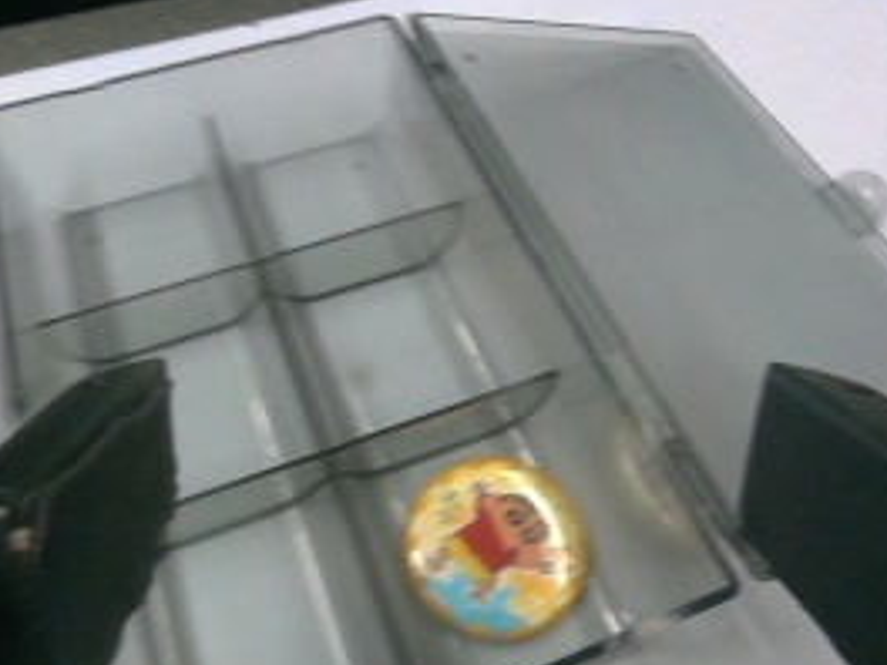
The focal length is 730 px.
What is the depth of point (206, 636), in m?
0.172
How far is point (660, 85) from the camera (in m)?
0.270
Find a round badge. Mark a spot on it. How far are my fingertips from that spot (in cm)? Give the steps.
Where the fingertips would meet: at (443, 404), depth ≈ 11.2 cm
Round badge: at (498, 545), depth ≈ 17.7 cm
Ahead = object depth − fingertip depth = 17.7 − 11.2 = 6.5 cm
Right of the fingertips ≈ 1.9 cm
Down from the fingertips ≈ 3.8 cm
Total distance = √(ahead² + right² + down²) = √(6.5² + 1.9² + 3.8²) = 7.8 cm
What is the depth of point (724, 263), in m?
0.229
